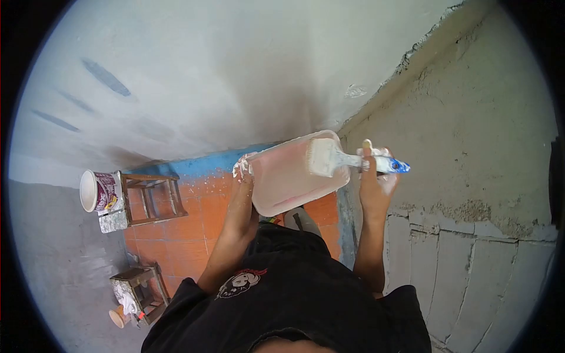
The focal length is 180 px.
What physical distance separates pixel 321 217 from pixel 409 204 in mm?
713

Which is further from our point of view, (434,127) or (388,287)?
(388,287)

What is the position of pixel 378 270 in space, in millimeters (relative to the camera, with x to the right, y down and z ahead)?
(193, 184, 312)

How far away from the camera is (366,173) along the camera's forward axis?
248 millimetres

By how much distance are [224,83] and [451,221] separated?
38.55 inches

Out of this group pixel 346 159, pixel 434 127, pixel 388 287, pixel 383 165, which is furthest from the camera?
pixel 388 287

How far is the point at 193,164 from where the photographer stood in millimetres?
1345

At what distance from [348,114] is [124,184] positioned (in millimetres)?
1255

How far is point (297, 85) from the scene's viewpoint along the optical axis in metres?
0.61

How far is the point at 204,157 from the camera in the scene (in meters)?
1.35

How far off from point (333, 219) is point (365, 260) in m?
1.10

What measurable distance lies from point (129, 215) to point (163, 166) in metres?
0.78

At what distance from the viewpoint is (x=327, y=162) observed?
29.7 cm

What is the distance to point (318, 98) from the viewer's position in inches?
27.49

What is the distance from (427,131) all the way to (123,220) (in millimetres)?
1443

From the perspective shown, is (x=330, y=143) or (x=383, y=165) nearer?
(x=383, y=165)

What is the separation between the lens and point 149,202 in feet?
4.02

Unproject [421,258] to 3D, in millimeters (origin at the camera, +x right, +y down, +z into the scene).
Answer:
(647, 362, 631)

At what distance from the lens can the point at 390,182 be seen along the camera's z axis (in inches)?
9.73

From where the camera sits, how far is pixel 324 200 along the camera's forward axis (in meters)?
1.34

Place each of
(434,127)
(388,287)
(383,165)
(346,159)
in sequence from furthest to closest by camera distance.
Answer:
(388,287)
(434,127)
(346,159)
(383,165)

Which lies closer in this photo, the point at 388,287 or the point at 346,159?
the point at 346,159

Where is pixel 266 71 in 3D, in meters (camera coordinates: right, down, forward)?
(-0.067, -0.380, 0.529)
